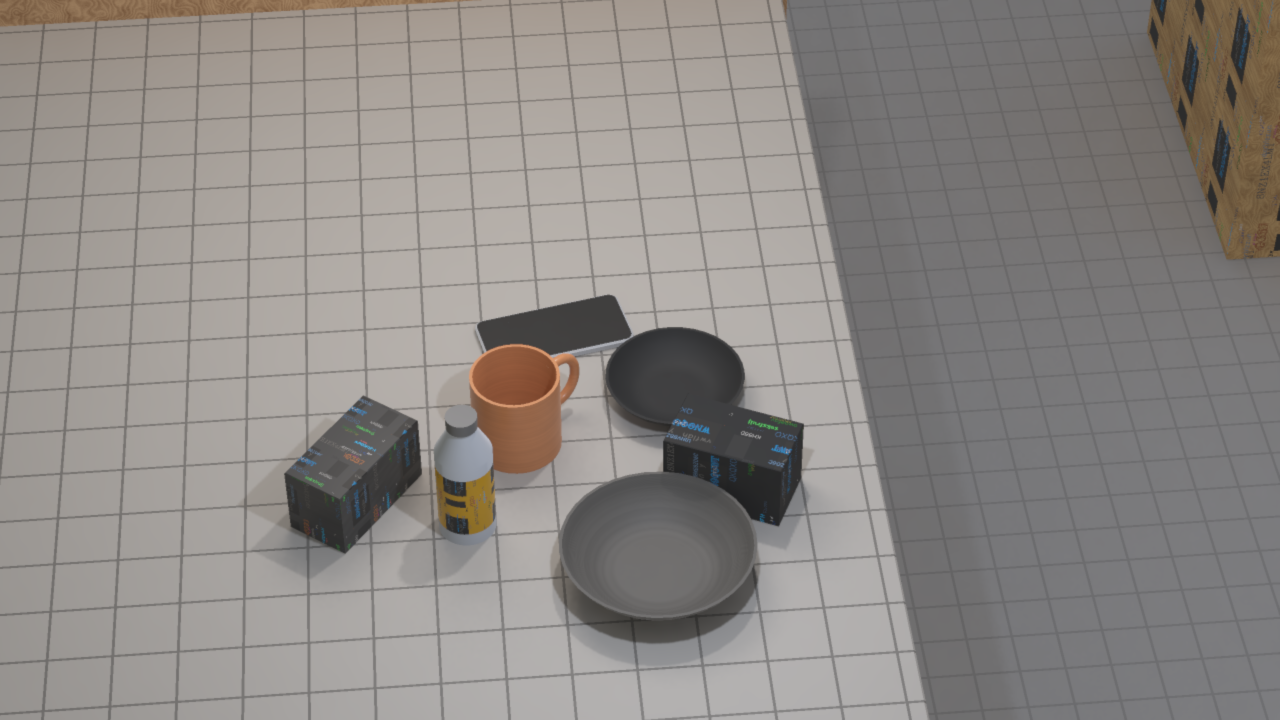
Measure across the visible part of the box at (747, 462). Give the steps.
Actual span ≈ 13.9 cm
Opposite edges: (663, 440), (800, 477)
Span in pixels = √((800 - 663)² + (477 - 440)²) = 142 px
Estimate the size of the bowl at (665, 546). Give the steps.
Actual span ≈ 18.5 cm
Opposite edges: (559, 546), (757, 546)
Span in pixels = 757 - 559 = 198 px
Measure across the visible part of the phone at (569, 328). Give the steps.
Actual span ≈ 15.2 cm
Opposite edges: (481, 348), (625, 317)
Span in pixels = √((625 - 481)² + (348 - 317)²) = 147 px
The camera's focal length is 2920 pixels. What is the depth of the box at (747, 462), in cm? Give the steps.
Distance from the camera = focal length × actual span / span in pixels = 2920 × 13.9 / 142 = 285.8 cm
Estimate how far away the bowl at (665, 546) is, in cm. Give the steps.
Distance from the camera = focal length × actual span / span in pixels = 2920 × 18.5 / 198 = 272.8 cm
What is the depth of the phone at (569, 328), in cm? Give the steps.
Distance from the camera = focal length × actual span / span in pixels = 2920 × 15.2 / 147 = 301.9 cm
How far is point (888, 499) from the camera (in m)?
3.90
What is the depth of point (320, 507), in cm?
274.0
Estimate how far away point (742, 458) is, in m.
2.75
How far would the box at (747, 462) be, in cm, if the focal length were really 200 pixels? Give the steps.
Distance from the camera = focal length × actual span / span in pixels = 200 × 13.9 / 142 = 19.6 cm
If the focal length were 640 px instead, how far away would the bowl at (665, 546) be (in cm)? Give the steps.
Distance from the camera = focal length × actual span / span in pixels = 640 × 18.5 / 198 = 59.8 cm
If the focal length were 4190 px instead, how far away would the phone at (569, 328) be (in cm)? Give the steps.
Distance from the camera = focal length × actual span / span in pixels = 4190 × 15.2 / 147 = 433.3 cm
